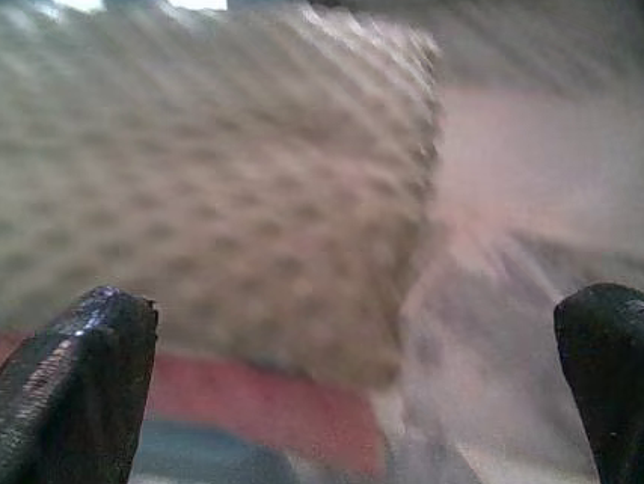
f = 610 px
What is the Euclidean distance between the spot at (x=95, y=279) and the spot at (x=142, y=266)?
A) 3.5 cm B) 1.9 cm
B
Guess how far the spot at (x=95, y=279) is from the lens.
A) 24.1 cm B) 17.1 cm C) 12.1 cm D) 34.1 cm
A
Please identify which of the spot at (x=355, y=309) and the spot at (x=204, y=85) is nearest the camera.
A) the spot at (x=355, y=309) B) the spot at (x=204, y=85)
A
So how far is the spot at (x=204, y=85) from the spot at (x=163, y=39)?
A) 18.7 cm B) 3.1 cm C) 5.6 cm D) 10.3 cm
C
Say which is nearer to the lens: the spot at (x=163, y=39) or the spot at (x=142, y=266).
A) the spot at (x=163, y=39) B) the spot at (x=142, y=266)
B
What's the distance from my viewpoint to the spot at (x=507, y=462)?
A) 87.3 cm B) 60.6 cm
B
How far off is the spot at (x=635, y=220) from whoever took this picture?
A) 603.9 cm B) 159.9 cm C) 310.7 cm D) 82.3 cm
D
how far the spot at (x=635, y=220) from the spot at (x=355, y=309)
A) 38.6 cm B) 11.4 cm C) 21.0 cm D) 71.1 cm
D
